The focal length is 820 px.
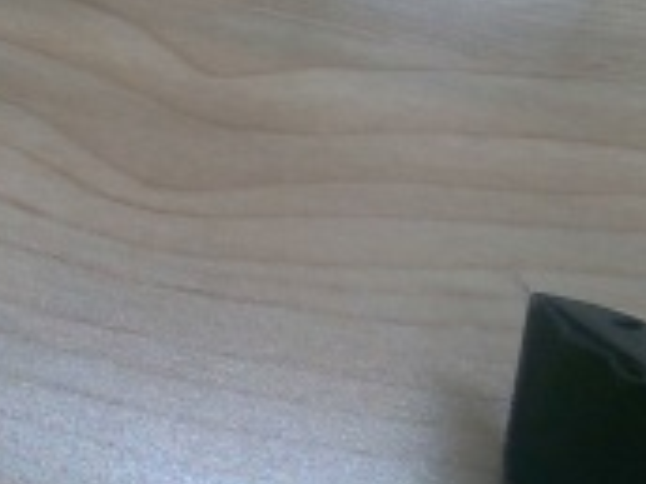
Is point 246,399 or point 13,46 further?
point 13,46

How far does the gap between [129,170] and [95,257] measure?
0.02 meters

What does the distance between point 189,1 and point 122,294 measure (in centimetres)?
6.0

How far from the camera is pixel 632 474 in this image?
3.13 inches

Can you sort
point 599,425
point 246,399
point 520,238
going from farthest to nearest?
point 520,238, point 246,399, point 599,425

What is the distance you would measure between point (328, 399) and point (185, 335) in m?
0.02

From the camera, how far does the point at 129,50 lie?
0.450ft

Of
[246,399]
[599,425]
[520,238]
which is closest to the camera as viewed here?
[599,425]

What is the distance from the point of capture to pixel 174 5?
145 mm

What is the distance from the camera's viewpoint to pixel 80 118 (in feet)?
0.42

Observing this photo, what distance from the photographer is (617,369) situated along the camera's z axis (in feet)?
0.27

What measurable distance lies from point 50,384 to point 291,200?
4.6cm

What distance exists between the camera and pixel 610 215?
0.443ft

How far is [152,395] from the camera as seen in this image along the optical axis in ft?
0.34

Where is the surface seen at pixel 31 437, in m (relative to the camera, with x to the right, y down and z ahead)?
(-0.037, 0.025, 0.099)

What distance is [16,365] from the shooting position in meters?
0.10

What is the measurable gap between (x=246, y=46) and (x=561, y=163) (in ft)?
0.18

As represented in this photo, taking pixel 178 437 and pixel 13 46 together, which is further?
pixel 13 46

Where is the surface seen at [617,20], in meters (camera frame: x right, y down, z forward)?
(0.049, -0.038, 0.159)

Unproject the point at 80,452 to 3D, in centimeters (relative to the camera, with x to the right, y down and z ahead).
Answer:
(-3.1, 2.7, 9.9)

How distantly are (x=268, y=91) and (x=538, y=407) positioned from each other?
69 mm

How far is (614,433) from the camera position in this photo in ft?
0.27

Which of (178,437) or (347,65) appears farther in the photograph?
(347,65)
